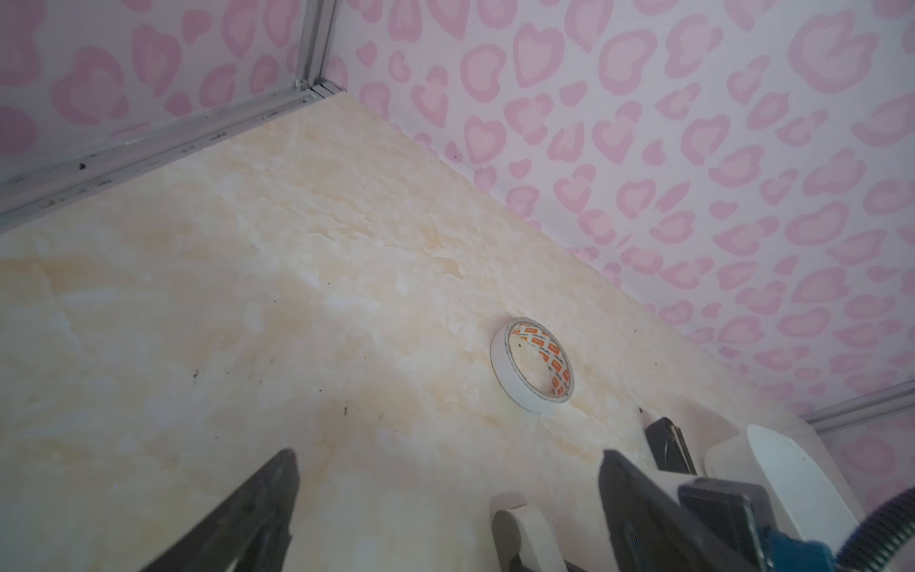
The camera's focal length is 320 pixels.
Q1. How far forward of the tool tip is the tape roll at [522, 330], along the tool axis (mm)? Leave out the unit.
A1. 243

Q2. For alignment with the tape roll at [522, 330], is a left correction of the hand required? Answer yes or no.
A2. no

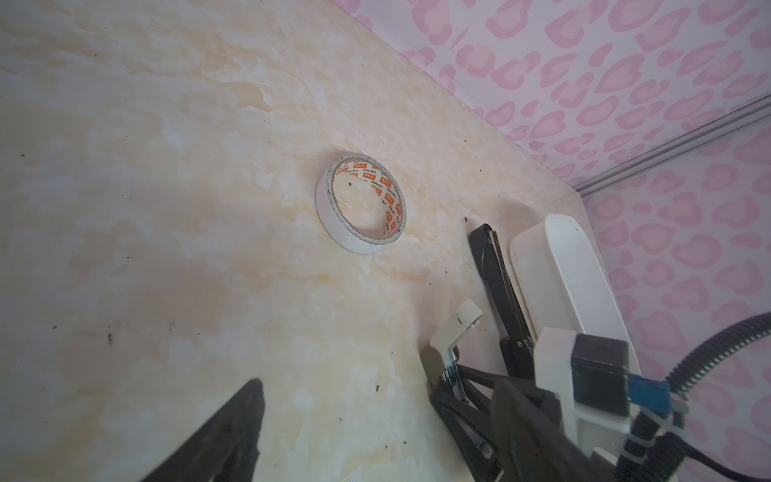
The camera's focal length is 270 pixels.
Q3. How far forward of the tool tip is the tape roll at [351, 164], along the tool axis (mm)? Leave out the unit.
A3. 212

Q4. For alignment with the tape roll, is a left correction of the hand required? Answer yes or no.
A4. yes

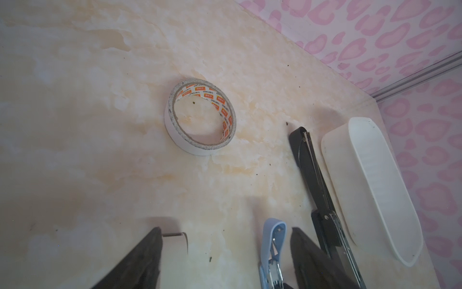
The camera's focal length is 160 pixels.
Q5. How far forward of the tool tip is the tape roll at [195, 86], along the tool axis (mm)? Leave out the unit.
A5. 161

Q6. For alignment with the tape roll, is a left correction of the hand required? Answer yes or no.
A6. yes

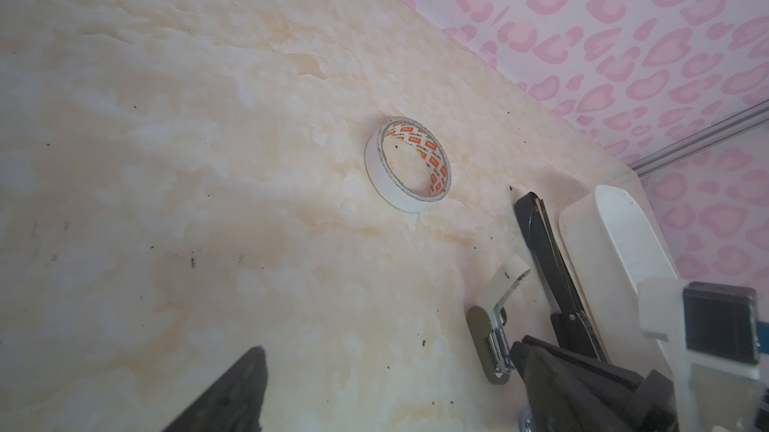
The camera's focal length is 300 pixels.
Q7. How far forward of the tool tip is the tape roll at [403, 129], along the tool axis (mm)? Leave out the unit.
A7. 251

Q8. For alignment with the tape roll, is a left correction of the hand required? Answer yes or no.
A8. no

